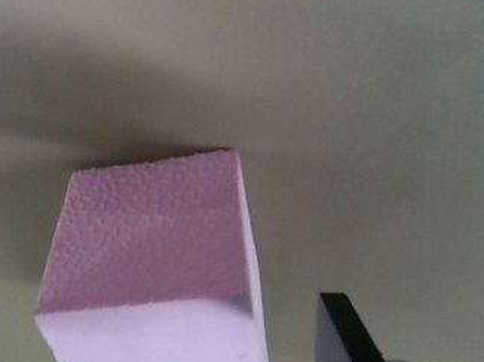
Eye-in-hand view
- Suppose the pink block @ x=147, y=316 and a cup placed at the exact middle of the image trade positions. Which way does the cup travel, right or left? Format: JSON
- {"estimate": "left"}
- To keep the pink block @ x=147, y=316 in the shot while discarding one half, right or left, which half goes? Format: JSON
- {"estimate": "right"}
